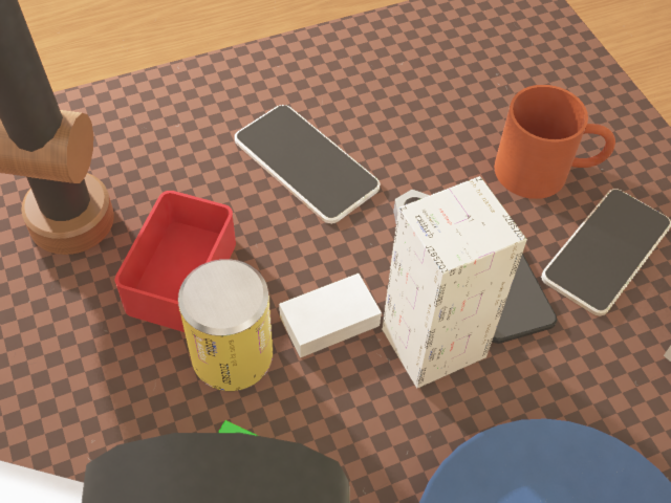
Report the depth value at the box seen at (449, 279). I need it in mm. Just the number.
665
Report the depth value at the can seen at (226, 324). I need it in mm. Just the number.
717
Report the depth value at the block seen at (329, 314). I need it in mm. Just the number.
824
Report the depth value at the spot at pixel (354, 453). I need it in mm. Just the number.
774
